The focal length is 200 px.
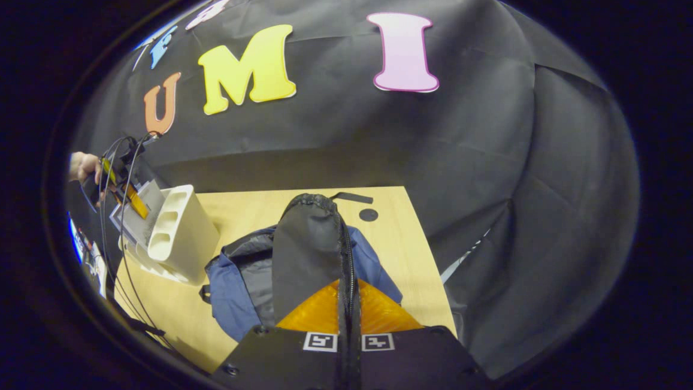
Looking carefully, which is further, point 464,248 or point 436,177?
point 464,248

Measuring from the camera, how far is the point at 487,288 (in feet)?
1.917

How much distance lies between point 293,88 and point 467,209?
28.11 inches

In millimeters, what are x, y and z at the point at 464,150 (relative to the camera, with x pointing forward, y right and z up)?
(501, 347, 160)

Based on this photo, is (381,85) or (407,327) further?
(381,85)

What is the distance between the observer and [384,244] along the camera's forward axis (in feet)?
1.556

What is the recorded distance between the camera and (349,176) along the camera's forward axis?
652 millimetres

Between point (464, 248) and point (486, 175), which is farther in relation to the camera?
point (464, 248)

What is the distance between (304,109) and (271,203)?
36.8cm

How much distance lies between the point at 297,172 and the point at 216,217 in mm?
357

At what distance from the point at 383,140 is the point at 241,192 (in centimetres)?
58.8

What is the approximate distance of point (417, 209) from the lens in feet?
2.252

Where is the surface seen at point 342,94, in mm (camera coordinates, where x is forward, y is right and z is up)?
(465, -10, 305)

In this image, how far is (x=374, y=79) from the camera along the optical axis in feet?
1.386

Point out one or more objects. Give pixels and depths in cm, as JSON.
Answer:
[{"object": "schoolbag", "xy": [303, 260], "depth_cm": 16.8}]

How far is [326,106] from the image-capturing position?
49.3 cm

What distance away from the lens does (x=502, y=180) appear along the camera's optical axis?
1.666 ft

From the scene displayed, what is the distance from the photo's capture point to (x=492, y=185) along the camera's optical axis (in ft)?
1.743
